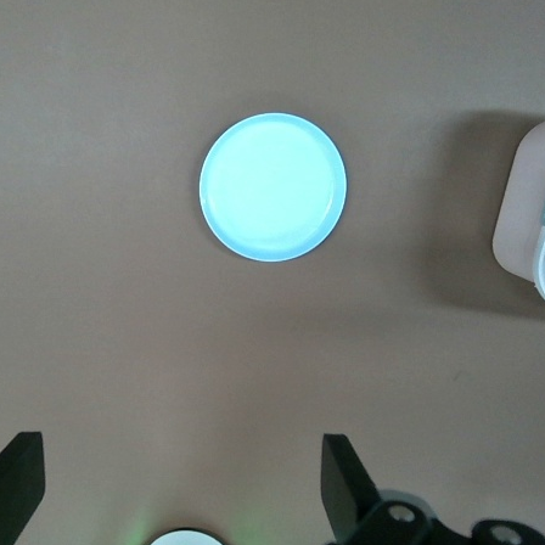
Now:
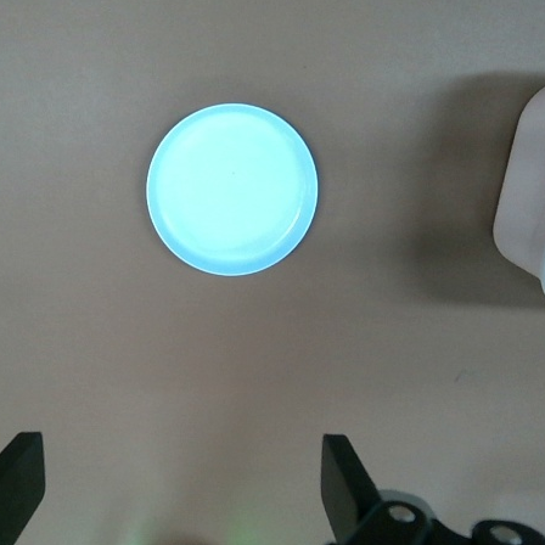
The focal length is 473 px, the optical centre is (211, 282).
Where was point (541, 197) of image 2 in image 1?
[535, 208]
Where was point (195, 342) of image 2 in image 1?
[224, 322]
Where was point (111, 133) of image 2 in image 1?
[174, 129]
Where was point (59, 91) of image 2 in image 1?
[135, 91]
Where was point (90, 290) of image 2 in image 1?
[137, 265]
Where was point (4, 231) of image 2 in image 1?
[69, 206]
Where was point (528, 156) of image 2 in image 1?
[524, 177]
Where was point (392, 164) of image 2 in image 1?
[409, 178]
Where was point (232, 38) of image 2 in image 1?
[285, 62]
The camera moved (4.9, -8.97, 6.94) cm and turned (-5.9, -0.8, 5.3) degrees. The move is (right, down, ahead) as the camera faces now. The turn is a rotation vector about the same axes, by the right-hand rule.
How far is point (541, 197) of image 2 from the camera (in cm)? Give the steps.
In image 1: (535, 208)
Lens distortion: small
Without the rotation = (535, 208) rotated by (5.9, 0.8, -5.3) degrees = (542, 125)
Parallax in y = 125 − 197 = -72 px
Pixels from centre = 125 − 282 = -157 px
Depth = (focal length × move down − pixels from centre × move ahead) / parallax = (473 × (-8.97) − (-157) × 6.94) / (-72) = (-4242.81 − (-1089.58)) / (-72) = -3153.23 / (-72) = 43.8 cm
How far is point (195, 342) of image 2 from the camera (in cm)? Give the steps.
In image 1: (224, 322)
Lens distortion: small
Without the rotation = (224, 322) rotated by (5.9, 0.8, -5.3) degrees = (232, 272)
Parallax in y = 272 − 342 = -70 px
Pixels from centre = 272 − 282 = -10 px
Depth = (focal length × move down − pixels from centre × move ahead) / parallax = (473 × (-8.97) − (-10) × 6.94) / (-70) = (-4242.81 − (-69.4)) / (-70) = -4173.41 / (-70) = 59.6 cm
